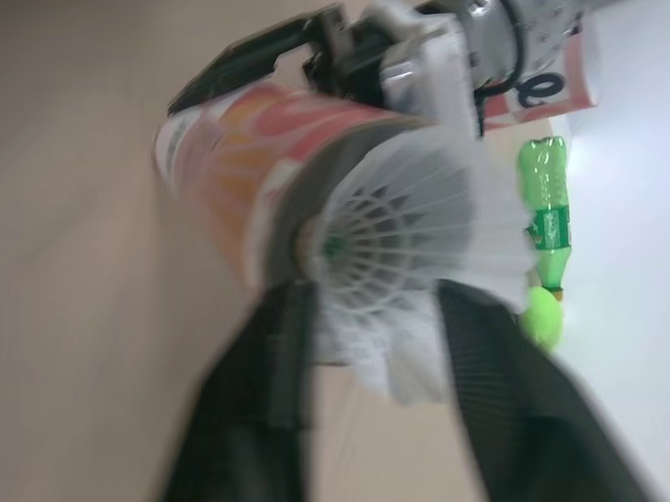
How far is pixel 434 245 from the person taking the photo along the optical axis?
12.1 cm

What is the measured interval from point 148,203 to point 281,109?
4.14 inches

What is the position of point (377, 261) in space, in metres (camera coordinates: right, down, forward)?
(0.013, 0.003, 0.131)

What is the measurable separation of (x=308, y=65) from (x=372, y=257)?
0.099m

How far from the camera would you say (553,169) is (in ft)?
1.939

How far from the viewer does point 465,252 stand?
0.119m

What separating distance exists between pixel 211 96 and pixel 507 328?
0.472ft

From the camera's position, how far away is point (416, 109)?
5.80 inches

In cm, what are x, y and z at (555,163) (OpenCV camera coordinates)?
(31.9, -12.9, 58.8)

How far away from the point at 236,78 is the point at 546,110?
27.2 cm

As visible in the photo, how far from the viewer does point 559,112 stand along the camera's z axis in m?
0.324

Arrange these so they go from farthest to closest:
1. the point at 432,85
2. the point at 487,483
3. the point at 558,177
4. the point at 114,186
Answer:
the point at 558,177
the point at 114,186
the point at 432,85
the point at 487,483

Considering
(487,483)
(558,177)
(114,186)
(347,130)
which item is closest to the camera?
(487,483)

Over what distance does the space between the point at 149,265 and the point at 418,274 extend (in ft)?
0.454

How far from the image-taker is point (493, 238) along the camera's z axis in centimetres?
11.7

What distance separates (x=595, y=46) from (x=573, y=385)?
0.343m

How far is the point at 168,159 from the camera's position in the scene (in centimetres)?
17.9

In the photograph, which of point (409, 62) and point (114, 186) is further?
point (114, 186)

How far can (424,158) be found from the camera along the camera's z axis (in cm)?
11.7

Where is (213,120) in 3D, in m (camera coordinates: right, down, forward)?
(-0.046, -0.049, 0.152)

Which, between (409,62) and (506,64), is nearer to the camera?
(409,62)

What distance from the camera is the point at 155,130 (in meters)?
0.198

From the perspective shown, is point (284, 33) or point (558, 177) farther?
point (558, 177)
